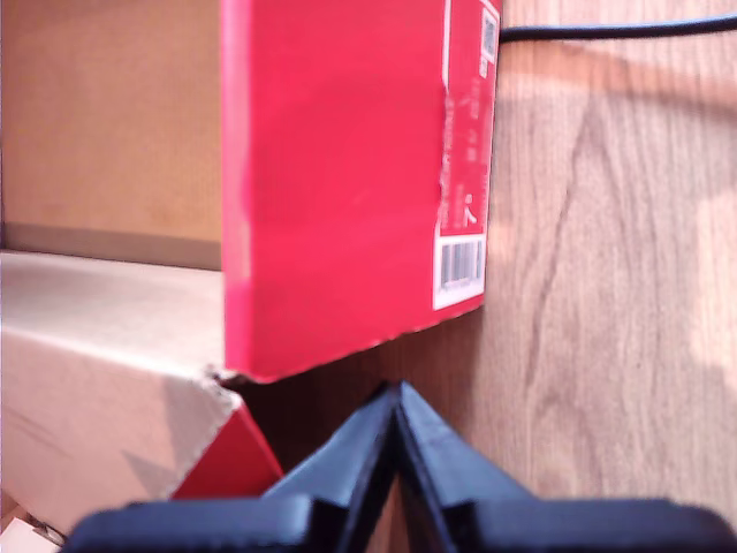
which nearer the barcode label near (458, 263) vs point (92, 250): The barcode label near (458, 263)
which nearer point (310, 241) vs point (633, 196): Point (310, 241)
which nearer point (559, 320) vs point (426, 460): Point (426, 460)
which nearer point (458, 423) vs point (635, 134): Point (635, 134)
